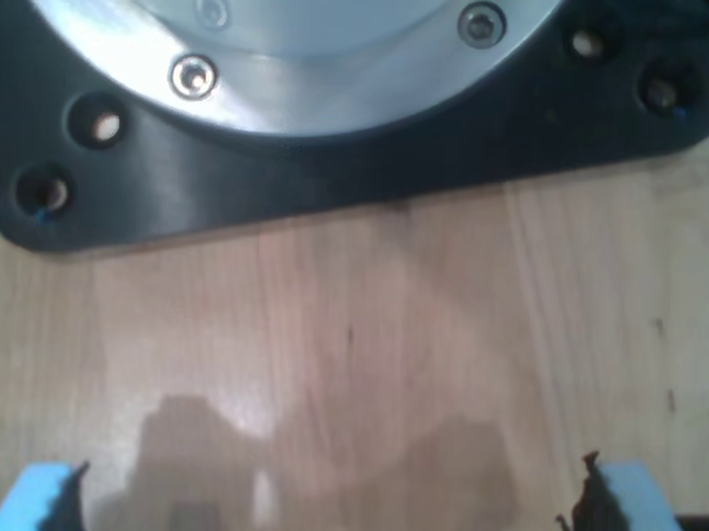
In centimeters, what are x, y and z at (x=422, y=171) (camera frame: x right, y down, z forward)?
(1.3, -1.8, 16.5)

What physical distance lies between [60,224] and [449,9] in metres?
0.09

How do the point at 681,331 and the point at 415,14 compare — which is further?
the point at 681,331

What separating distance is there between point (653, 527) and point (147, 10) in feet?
0.35

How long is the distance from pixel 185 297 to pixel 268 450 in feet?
0.11

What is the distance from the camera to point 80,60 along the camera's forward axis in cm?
16.9

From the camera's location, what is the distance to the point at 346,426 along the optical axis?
0.17 m

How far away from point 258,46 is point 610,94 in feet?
0.24

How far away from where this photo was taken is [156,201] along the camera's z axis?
17.0cm

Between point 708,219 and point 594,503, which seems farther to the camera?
point 708,219

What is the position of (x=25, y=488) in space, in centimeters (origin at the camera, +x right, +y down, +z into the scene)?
(-4.4, 3.0, 11.7)

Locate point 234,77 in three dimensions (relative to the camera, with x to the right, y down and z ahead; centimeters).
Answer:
(-2.1, -3.3, 15.1)

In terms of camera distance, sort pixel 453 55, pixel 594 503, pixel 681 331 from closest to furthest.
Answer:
1. pixel 594 503
2. pixel 453 55
3. pixel 681 331

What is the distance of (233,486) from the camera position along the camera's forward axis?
171 millimetres

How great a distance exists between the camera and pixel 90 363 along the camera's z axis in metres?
0.17

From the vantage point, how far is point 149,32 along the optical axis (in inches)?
6.08

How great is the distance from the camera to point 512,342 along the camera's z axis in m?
0.17

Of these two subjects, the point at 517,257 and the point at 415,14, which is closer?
the point at 415,14

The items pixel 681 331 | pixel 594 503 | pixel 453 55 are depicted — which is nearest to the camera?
pixel 594 503

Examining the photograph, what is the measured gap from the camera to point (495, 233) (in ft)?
0.56

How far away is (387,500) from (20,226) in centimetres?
9.1

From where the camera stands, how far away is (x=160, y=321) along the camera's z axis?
0.17 metres

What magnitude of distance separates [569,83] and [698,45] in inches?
1.00
